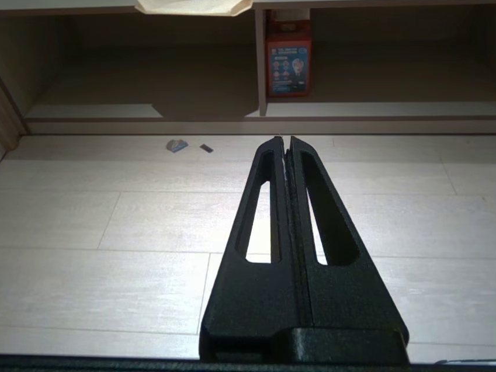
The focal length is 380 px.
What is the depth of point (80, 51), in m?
1.543
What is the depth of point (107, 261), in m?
0.907
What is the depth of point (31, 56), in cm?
127.0
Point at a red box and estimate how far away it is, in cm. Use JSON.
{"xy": [288, 34], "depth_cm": 115.7}
